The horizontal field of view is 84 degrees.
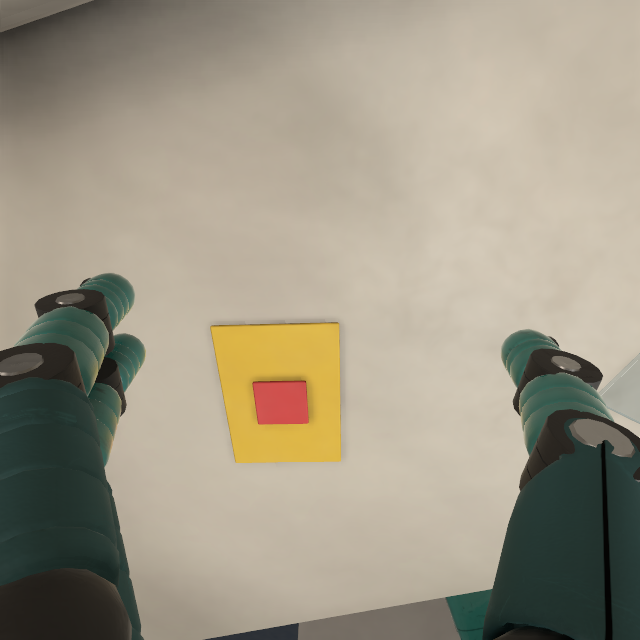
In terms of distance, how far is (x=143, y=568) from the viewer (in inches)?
14.65

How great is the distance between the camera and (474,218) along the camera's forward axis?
215mm

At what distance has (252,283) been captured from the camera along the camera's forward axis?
23.5 cm

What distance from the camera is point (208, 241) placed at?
22.3 centimetres

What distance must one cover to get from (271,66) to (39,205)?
0.161 metres

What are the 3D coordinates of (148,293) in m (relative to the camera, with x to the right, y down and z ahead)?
(-0.115, -0.018, 0.239)

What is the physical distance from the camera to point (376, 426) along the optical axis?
0.936ft

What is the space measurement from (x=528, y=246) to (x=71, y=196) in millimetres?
281

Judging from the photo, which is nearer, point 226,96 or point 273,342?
point 226,96

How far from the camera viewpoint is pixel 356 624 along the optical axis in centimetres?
88.3

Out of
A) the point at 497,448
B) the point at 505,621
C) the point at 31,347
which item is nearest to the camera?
the point at 505,621

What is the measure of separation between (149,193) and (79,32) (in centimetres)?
7.9

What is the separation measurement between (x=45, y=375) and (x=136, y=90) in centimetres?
18.7

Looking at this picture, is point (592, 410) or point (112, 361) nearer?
point (592, 410)

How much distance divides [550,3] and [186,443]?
1.185 ft

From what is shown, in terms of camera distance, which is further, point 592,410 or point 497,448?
point 497,448

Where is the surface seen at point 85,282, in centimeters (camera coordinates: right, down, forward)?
(-7.5, -1.2, 11.4)

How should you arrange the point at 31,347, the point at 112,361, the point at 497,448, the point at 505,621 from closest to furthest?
the point at 505,621 → the point at 31,347 → the point at 112,361 → the point at 497,448

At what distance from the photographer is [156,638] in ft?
1.421

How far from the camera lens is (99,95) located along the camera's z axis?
191 mm

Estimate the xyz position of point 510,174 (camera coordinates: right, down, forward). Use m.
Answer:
(0.109, -0.084, 0.204)

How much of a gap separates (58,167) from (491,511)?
1.391 feet

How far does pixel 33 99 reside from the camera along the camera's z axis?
19.2cm
